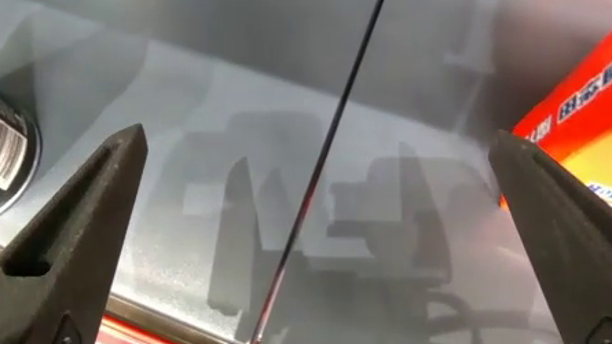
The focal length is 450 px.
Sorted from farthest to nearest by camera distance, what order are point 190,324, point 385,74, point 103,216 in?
point 385,74
point 190,324
point 103,216

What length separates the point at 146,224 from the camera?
20.7cm

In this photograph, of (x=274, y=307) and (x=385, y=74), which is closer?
(x=274, y=307)

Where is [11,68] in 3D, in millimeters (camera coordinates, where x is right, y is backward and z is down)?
(-163, -241, -58)

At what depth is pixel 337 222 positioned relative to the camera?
210mm

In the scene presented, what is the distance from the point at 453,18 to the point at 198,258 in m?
0.192

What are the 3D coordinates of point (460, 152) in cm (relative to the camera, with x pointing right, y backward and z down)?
(7.6, -22.6, -1.0)

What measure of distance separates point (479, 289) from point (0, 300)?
0.182 meters

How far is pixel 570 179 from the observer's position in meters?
0.099

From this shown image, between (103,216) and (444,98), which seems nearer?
(103,216)

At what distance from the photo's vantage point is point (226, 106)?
23.3 cm

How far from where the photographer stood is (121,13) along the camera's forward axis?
0.256m

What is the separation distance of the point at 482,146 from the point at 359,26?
9.5 centimetres

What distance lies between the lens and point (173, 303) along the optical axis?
194 mm

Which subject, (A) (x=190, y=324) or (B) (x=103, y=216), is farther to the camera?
(A) (x=190, y=324)

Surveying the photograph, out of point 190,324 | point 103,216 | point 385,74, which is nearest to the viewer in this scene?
point 103,216

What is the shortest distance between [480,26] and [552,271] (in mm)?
196

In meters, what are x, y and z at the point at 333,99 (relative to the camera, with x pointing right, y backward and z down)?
(0.014, -0.236, -0.038)

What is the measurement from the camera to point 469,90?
0.788 feet

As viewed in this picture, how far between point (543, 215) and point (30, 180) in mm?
219

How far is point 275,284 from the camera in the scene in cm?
19.9

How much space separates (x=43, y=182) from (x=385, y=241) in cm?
16.6

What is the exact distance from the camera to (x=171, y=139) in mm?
224
